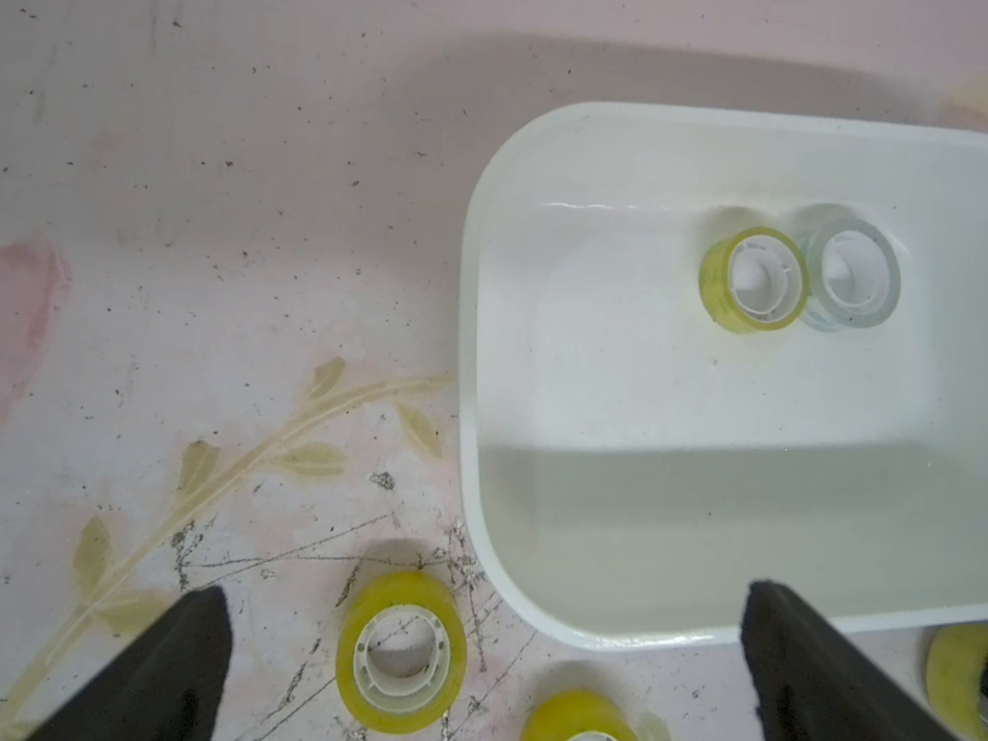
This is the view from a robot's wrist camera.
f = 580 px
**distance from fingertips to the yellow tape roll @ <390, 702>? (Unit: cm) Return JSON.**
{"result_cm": 15.1}

